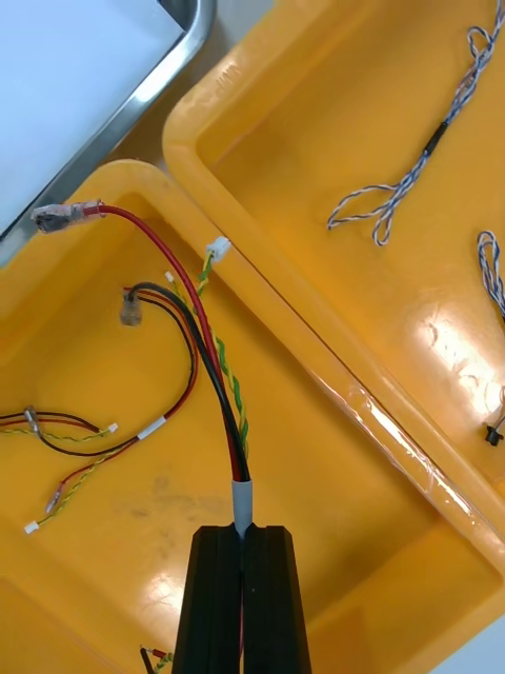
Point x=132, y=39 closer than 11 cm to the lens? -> No.
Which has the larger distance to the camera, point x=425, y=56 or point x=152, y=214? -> Point x=425, y=56.
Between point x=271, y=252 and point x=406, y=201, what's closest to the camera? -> Point x=271, y=252.
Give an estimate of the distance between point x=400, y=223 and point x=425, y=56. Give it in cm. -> Around 9.9 cm.
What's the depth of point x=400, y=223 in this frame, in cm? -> Around 26.6 cm.
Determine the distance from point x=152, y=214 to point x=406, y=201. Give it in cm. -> Around 16.2 cm.
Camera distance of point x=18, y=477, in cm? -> Around 28.8 cm.
